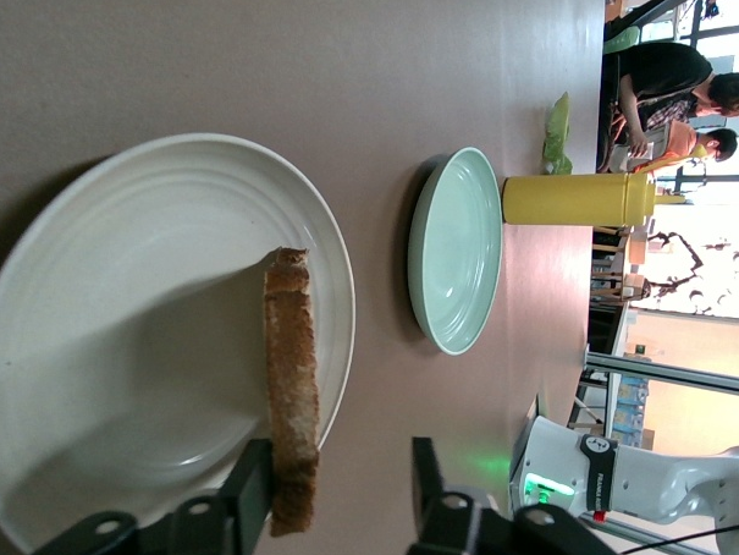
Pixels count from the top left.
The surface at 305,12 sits twenty-nine centimetres from the camera.
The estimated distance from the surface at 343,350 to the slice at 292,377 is sixteen centimetres.
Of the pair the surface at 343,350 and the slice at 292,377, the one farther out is the surface at 343,350.
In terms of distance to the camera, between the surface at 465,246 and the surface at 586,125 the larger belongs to the surface at 586,125.
